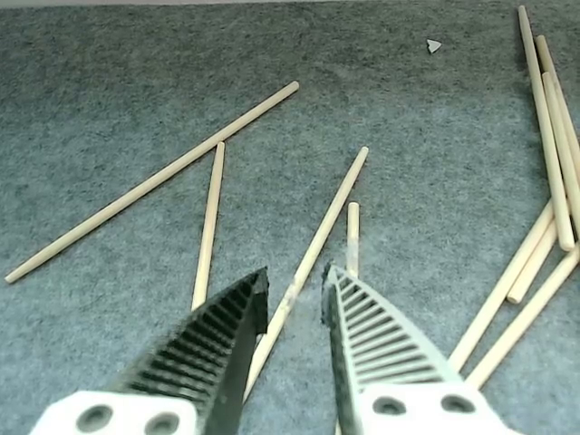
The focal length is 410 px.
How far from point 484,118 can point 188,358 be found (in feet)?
0.74

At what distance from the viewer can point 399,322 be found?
0.353 ft

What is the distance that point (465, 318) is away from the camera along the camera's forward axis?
0.625ft

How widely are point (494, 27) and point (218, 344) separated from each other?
0.29m

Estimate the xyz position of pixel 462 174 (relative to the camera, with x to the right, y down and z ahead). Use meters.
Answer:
(0.098, -0.021, 0.226)

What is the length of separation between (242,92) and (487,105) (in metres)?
0.15

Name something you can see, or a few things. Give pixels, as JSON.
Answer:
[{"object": "chopstick", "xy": [323, 230]}]

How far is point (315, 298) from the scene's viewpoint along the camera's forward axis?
0.19m

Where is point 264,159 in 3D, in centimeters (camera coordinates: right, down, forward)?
(-1.0, -2.9, 22.4)

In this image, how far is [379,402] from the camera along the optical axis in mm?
78

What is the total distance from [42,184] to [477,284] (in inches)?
8.71

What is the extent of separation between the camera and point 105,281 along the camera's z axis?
0.632ft

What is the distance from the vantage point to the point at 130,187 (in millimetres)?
211

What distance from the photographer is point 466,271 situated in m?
0.20

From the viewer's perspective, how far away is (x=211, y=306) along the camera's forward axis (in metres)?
0.11
